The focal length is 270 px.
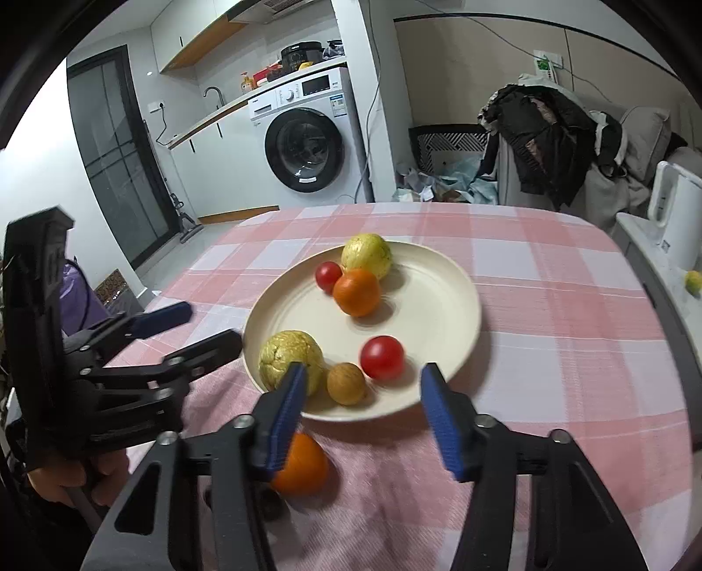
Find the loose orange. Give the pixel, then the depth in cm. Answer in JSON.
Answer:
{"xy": [303, 466], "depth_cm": 12.3}

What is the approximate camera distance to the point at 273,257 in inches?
14.11

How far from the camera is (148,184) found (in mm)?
1517

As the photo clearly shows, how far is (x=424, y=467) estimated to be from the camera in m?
0.135

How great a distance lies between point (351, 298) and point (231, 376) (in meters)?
0.129

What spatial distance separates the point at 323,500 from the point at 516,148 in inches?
37.74

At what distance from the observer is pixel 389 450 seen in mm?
147

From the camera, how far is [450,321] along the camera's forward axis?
20.2 cm

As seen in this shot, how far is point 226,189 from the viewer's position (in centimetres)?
168.4

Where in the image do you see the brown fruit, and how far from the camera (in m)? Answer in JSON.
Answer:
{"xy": [347, 383], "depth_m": 0.160}

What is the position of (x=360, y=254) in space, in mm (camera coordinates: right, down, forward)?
(-3, -44, 235)

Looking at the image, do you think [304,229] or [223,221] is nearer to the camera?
[304,229]

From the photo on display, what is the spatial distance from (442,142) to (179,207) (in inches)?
83.90

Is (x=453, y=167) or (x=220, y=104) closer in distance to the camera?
(x=453, y=167)

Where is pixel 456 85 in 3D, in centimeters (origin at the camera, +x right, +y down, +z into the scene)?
(54.2, -127.0, 111.2)

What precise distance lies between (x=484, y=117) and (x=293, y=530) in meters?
1.159

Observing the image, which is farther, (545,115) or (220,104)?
(220,104)

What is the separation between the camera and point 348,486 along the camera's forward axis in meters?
0.134

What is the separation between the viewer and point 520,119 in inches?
24.23

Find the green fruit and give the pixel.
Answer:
[291,363]
